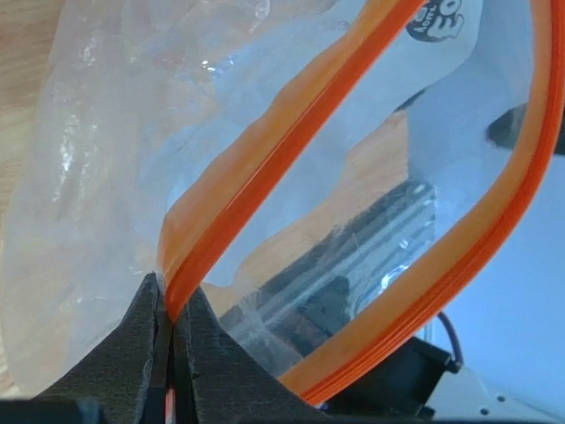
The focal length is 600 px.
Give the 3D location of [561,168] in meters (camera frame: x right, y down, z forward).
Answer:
(0.290, -0.047, 0.699)

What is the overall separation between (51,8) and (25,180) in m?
0.099

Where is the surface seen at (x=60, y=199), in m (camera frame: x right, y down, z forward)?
(-0.136, -0.008, 0.352)

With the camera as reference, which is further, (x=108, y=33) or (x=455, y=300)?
(x=455, y=300)

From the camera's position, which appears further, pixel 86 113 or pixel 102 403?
pixel 86 113

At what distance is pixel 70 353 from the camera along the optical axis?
14.82 inches

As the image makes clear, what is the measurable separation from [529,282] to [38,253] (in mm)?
614

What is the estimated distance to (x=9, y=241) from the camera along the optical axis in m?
0.330

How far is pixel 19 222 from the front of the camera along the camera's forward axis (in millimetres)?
332

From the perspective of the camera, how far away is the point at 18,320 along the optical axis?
34.5 cm

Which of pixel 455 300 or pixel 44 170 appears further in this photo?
pixel 455 300

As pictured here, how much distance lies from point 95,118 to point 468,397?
0.349 m

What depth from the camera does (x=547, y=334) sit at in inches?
31.06

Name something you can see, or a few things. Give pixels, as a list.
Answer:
- zipper (299, 108)

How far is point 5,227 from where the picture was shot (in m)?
0.326

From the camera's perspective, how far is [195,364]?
0.087 m

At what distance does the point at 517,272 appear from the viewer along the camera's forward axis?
2.557 ft

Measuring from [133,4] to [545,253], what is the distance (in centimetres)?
57.4
